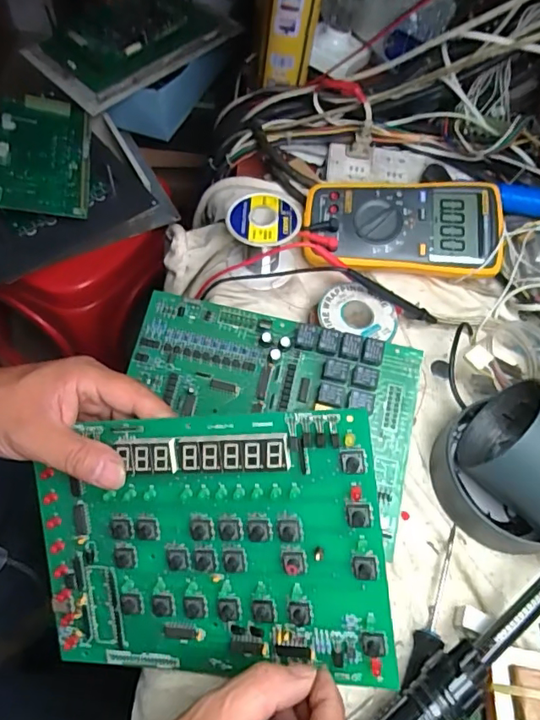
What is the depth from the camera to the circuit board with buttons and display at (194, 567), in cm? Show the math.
Edges: (46, 549), (384, 549)
True size parallel to the image plane ≈ 20.3 cm
Size in the image = 384 - 46 = 338 px
Focal length ≈ 510 px
Depth = focal length · true size / size in the image = 510 · 20.3 / 338 = 30.6 cm
